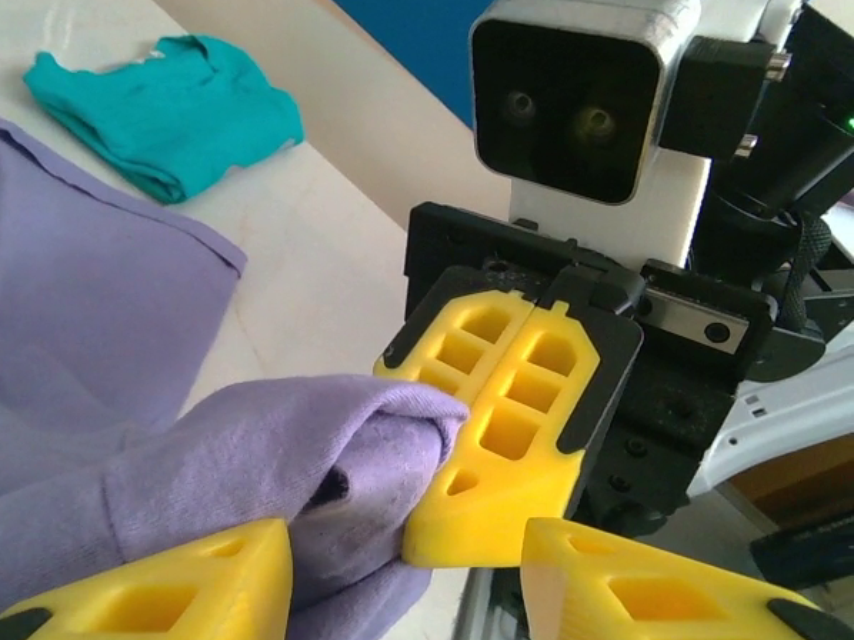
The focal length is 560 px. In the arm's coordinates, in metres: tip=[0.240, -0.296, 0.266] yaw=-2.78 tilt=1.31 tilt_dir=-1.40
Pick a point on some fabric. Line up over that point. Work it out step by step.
Fabric: pixel (299, 440)
Spot straight below the gripper: (355, 580)
Gap right in the image ≈ -0.022 m
Gap up in the image ≈ 0.013 m
Image right, in the arm's axes = (cos(yaw), sin(yaw)) = (cos(-2.78), sin(-2.78)) = (-0.935, -0.354)
Image up, in the arm's axes = (-sin(yaw), cos(yaw)) = (0.354, -0.935)
Move = gap right × image right + gap up × image up = -0.022 × (-0.935, -0.354) + 0.013 × (0.354, -0.935) = (0.025, -0.004) m
Target = tip + move = (0.240, -0.296) + (0.025, -0.004) = (0.265, -0.300) m
Length of the move = √(0.025² + (-0.004)²) = 0.025 m
Lined up already (within 0.02 m)? 0.025 ≥ 0.02, so no
